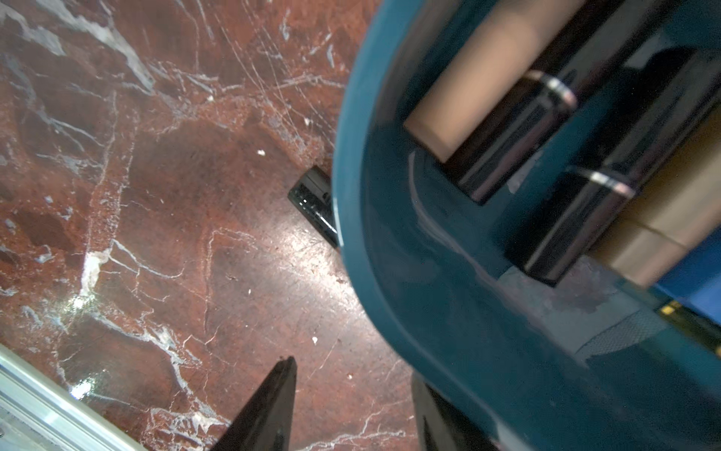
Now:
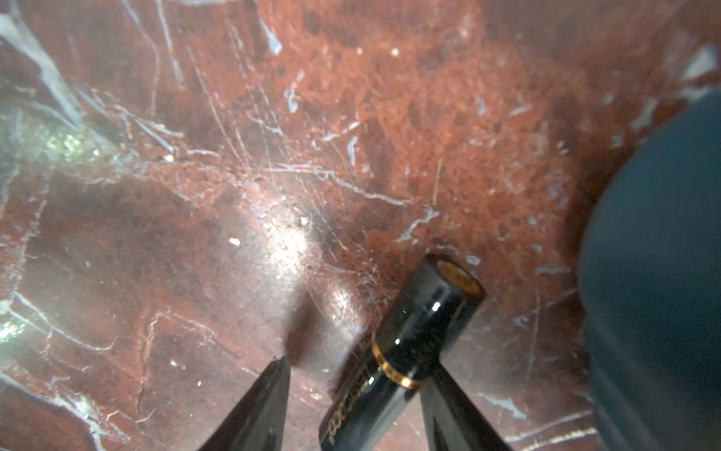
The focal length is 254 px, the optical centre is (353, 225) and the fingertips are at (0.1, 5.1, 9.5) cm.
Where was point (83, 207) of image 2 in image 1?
[156, 154]
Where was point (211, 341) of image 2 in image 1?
[254, 246]
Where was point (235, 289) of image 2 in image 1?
[265, 194]
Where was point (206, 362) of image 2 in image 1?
[252, 269]
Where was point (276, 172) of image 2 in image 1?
[282, 88]
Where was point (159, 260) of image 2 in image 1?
[210, 183]
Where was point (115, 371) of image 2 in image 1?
[186, 295]
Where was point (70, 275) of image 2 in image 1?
[150, 214]
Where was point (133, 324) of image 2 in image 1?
[196, 247]
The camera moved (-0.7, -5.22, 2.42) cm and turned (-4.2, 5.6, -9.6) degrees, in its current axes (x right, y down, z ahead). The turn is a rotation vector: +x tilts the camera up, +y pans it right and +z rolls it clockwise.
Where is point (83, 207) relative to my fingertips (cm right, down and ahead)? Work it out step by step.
Match in image 1: (156, 154)
Lens distortion: small
With the camera's turn undone = (156, 154) rotated by (4.2, -5.6, 9.6) degrees = (125, 88)
Parallax in y = 88 - 207 = -119 px
Pixels from centre = 88 - 225 = -137 px
Depth = (focal length × move down - pixels from centre × move ahead) / parallax = (254 × (-5.22) - (-137) × 2.42) / (-119) = (-1325.88 - (-331.54)) / (-119) = -994.34 / (-119) = 8.4 cm
Right of the camera = (x - centre x) × depth / focal length = (83 - 353) × 8.4 / 254 = -8.9 cm
Down from the camera = (y - centre y) × depth / focal length = (207 - 225) × 8.4 / 254 = -0.6 cm
From the fingertips = (right, down, depth) - fingertips = (-8.9, -0.6, 8.4) - (0.1, 5.1, 9.5) = (-9.0, -5.7, -1.1) cm
If I closed now, would that point be between the fingertips? no
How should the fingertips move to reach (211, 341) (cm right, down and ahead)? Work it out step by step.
Match in image 1: (254, 246)
Lens distortion: small
With the camera's turn undone = (254, 246) rotated by (4.2, -5.6, 9.6) degrees = (224, 208)
Parallax in y = 208 - 341 = -133 px
Pixels from centre = 208 - 225 = -17 px
Depth = (focal length × move down - pixels from centre × move ahead) / parallax = (254 × (-5.22) - (-17) × 2.42) / (-133) = (-1325.88 - (-41.14)) / (-133) = -1284.74 / (-133) = 9.7 cm
Right of the camera ≈ -5.4 cm
Down from the camera ≈ 4.1 cm
From the fingertips = (right, down, depth) - fingertips = (-5.4, 4.1, 9.7) - (0.1, 5.1, 9.5) = (-5.5, -1.0, 0.2) cm
If I closed now, would that point be between the fingertips? no
